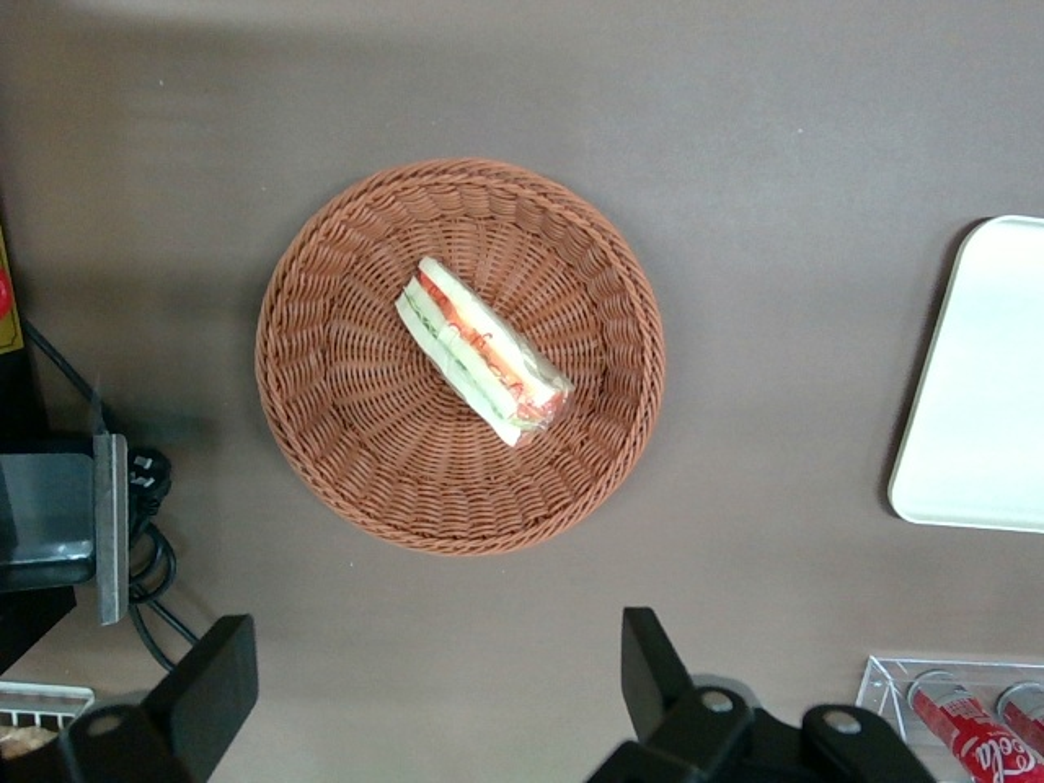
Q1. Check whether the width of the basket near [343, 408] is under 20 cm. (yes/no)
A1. No

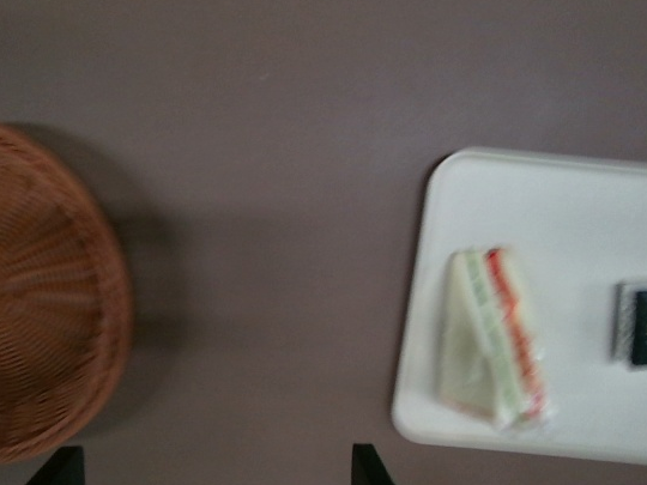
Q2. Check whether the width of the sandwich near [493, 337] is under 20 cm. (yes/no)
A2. Yes

